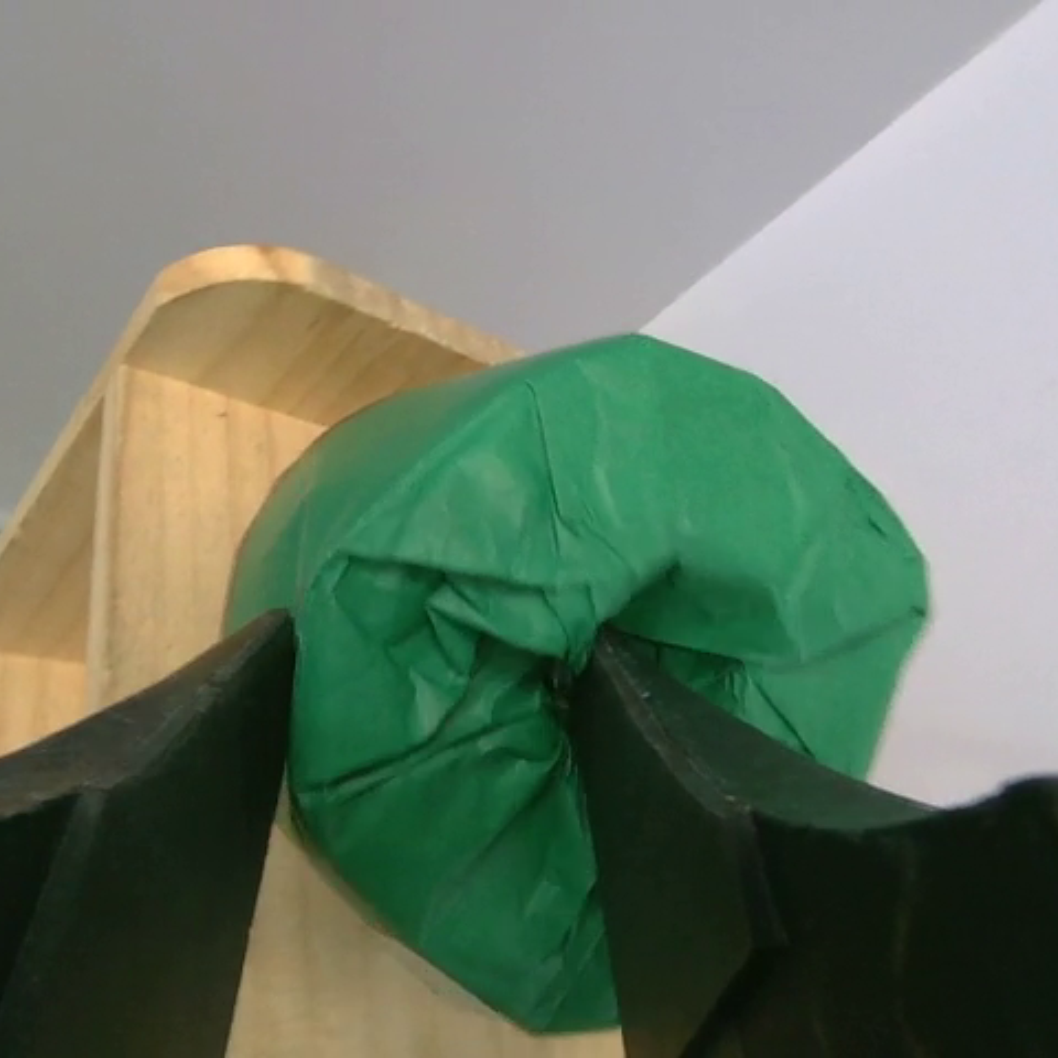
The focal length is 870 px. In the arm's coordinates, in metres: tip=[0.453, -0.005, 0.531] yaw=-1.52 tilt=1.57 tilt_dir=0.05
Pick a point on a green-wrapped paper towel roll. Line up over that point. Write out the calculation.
Green-wrapped paper towel roll: pixel (629, 483)
Where the gripper would land: (431, 631)
Offset right in the image ≈ 0.001 m
Offset up in the image ≈ 0.002 m
Image right, in the arm's axes = (cos(yaw), sin(yaw)) = (cos(-1.52), sin(-1.52)) = (0.051, -0.999)
Image up, in the arm's axes = (-sin(yaw), cos(yaw)) = (0.999, 0.051)
Move = offset right × image right + offset up × image up = 0.001 × (0.051, -0.999) + 0.002 × (0.999, 0.051) = (0.002, -0.001) m
Target = tip + move = (0.453, -0.005) + (0.002, -0.001) = (0.455, -0.006) m
Length of the move = √(0.002² + (-0.001)²) = 0.002 m
Lined up before moving (within 0.02 m)? 0.002 < 0.02, so yes
